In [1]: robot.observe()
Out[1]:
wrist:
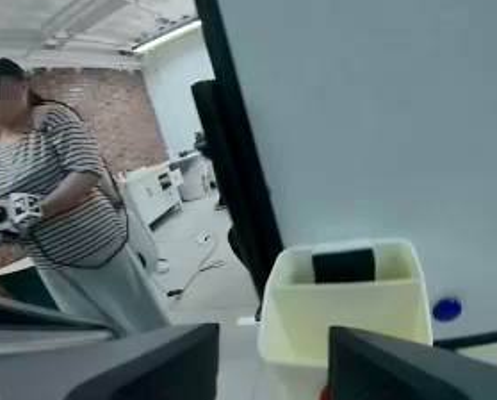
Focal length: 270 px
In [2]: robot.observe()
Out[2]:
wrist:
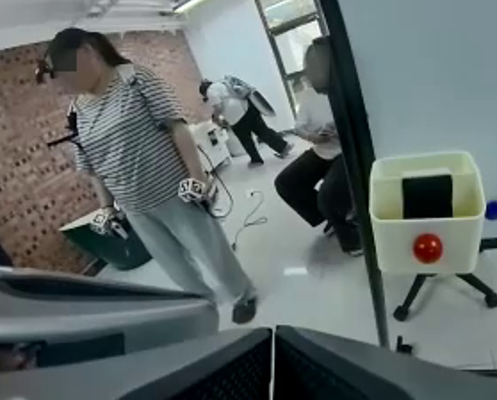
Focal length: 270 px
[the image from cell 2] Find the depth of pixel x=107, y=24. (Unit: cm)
About 258.0cm
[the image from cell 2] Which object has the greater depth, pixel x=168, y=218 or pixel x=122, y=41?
Pixel x=122, y=41
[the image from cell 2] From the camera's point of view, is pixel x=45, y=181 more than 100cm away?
Yes
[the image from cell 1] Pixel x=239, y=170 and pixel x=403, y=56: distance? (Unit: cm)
About 16.7cm
